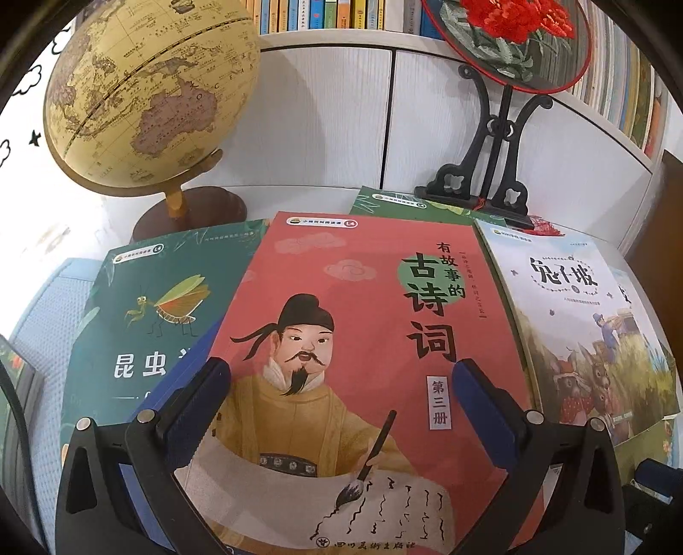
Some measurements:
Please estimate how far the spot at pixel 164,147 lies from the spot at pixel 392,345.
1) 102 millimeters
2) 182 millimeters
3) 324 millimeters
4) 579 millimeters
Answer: 2
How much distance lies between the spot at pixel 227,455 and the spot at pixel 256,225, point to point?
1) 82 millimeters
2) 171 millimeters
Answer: 2
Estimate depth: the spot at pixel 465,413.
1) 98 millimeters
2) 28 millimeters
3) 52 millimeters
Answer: 1
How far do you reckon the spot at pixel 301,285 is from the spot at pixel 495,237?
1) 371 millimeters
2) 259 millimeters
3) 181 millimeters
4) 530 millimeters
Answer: 3
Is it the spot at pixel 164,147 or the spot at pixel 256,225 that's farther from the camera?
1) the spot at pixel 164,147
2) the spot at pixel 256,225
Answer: 2
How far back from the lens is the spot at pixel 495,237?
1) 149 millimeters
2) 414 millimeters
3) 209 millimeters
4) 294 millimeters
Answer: 3
